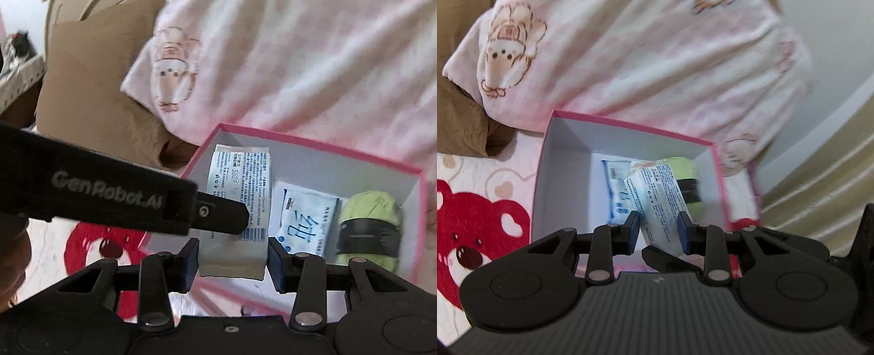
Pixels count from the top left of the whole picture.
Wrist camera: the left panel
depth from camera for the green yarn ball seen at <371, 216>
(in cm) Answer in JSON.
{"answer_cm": 26.0}
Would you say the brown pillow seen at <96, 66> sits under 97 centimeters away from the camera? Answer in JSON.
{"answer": true}
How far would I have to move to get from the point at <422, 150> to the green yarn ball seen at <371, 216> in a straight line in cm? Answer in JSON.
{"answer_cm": 10.8}
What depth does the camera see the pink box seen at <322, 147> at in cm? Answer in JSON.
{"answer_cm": 30.1}
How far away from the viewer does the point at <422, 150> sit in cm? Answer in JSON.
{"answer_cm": 24.1}
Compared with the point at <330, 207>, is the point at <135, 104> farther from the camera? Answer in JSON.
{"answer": true}
